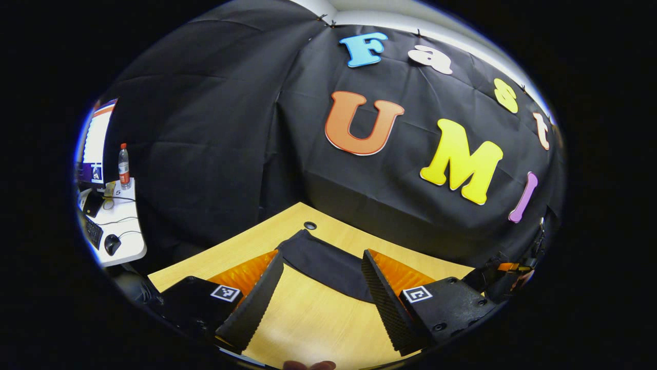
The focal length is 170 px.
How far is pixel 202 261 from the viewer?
0.296 metres

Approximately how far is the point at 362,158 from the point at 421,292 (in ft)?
2.159

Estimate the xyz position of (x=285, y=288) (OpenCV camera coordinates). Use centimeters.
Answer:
(-10.8, 28.6, 33.4)

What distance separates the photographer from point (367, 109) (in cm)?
63.2

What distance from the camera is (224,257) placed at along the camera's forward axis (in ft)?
1.145

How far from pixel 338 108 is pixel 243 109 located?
1.493ft

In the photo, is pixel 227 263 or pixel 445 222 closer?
pixel 227 263

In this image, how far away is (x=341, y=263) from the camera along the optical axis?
47.3 cm

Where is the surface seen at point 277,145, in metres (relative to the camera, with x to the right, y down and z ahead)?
(-0.257, -0.247, 0.781)

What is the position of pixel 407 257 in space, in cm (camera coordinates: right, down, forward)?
(35.1, 34.4, 60.9)

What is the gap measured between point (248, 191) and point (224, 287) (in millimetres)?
819

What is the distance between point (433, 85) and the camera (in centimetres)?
46.7

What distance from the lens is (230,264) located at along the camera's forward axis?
1.099 feet

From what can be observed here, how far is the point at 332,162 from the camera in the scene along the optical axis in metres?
0.725

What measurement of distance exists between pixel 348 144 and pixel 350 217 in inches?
14.81

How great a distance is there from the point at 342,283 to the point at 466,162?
2.224 ft

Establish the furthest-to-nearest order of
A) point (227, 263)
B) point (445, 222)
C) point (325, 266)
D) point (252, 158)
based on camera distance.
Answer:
point (252, 158), point (445, 222), point (325, 266), point (227, 263)

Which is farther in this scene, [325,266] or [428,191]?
[428,191]

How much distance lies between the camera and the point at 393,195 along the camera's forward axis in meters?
0.646

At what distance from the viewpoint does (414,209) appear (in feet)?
2.018

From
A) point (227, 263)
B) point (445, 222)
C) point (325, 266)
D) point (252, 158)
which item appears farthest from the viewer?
point (252, 158)

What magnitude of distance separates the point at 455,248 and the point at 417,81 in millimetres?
909

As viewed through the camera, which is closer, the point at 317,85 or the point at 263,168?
the point at 317,85
